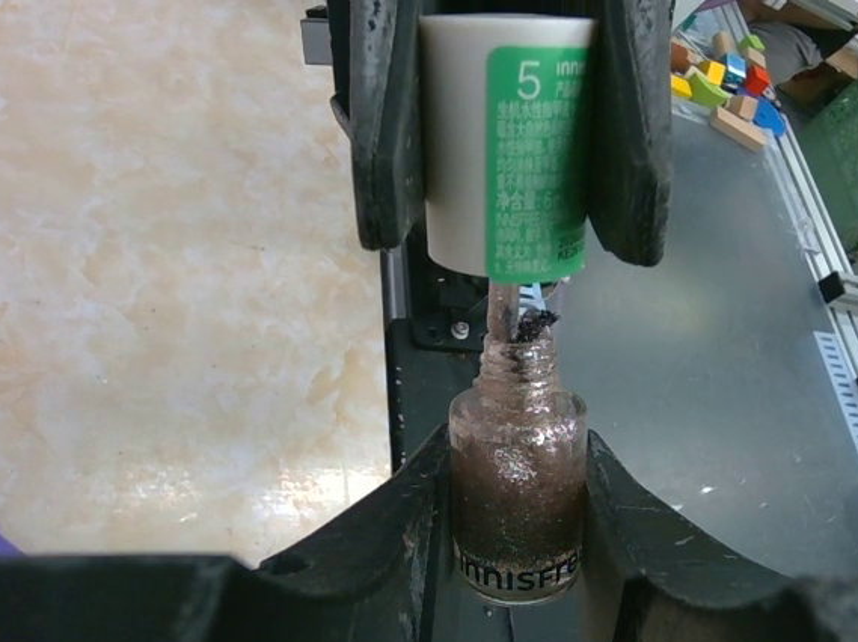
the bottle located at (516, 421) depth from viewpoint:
10 centimeters
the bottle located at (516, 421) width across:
2 centimeters
